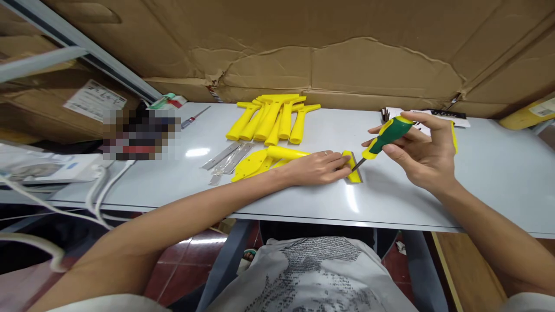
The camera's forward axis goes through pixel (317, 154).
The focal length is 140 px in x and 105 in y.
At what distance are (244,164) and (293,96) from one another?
262 millimetres

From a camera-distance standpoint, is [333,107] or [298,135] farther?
[333,107]

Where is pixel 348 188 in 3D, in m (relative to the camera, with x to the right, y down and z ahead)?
(0.062, 0.090, 0.275)

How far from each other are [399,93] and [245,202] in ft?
1.615

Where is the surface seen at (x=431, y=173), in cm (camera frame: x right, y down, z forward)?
(14.0, 3.1, 17.2)

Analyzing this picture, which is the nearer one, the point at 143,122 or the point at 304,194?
the point at 304,194

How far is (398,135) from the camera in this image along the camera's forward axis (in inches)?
6.79

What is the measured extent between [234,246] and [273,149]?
361 millimetres

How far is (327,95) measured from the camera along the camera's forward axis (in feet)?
1.282

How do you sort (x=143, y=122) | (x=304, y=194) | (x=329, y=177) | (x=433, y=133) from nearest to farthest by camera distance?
(x=433, y=133) < (x=329, y=177) < (x=304, y=194) < (x=143, y=122)

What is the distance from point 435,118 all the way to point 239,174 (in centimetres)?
33.7

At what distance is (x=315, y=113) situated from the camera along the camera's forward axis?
17.70 inches

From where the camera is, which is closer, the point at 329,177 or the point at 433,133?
the point at 433,133

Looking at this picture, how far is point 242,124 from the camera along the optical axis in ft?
1.136

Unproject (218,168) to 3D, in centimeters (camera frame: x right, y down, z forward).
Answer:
(-21.5, 3.9, 30.1)

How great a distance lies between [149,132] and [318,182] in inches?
17.67

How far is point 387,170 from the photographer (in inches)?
11.83

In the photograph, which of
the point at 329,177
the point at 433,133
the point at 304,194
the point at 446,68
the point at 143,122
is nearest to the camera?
the point at 433,133

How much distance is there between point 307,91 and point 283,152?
25.6cm

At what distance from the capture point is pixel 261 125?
32.5 centimetres

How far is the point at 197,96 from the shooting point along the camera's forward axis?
1.365ft

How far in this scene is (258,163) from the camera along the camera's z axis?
29.5cm

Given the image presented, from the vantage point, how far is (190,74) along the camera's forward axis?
1.207ft
